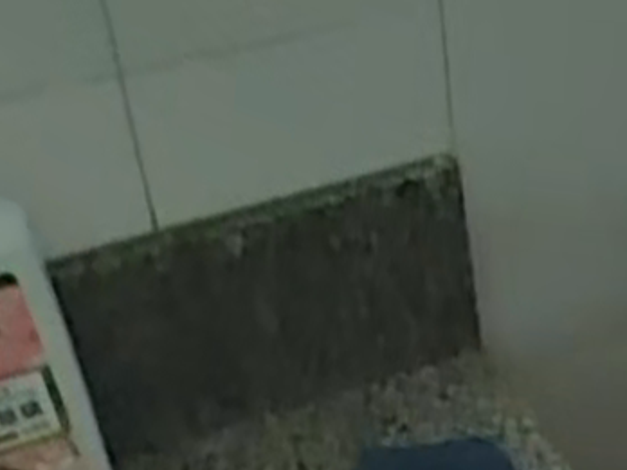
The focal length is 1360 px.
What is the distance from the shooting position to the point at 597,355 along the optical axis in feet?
3.597

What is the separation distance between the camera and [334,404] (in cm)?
90.4

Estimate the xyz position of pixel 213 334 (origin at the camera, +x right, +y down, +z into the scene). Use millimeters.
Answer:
(-63, 63, 873)

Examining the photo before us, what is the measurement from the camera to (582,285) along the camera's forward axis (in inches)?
41.93

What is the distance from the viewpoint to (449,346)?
0.911 m

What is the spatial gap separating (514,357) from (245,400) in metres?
0.324

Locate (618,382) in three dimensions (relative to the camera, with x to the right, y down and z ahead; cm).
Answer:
(25.3, 12.2, 110.3)

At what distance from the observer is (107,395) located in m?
0.856

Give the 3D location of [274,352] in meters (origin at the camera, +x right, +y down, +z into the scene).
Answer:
(-0.025, 0.076, 0.889)

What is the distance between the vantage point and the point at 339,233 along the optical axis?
0.846 meters

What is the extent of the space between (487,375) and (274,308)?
15.4 cm

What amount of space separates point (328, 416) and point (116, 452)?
0.138 metres

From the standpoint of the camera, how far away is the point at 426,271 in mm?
883

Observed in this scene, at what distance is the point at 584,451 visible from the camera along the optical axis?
1.147m

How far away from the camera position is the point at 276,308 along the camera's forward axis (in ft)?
2.870
